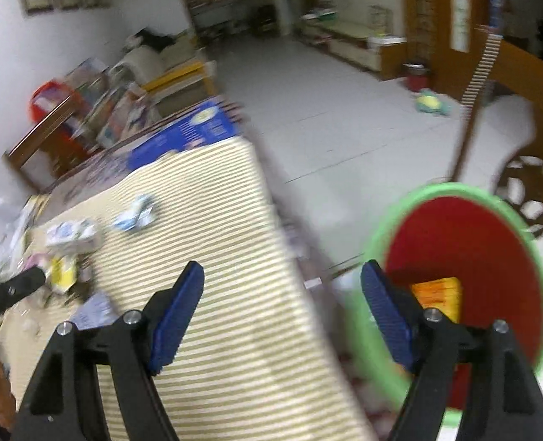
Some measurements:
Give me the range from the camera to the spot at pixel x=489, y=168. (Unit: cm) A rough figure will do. approx. 114 cm
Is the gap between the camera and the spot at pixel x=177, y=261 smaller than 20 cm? no
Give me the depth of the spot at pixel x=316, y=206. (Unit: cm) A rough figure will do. approx. 130 cm
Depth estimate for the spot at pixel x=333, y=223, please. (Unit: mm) approx. 1208 mm
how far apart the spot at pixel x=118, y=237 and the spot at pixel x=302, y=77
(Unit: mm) approx. 2542 mm
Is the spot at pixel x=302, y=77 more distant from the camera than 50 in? yes
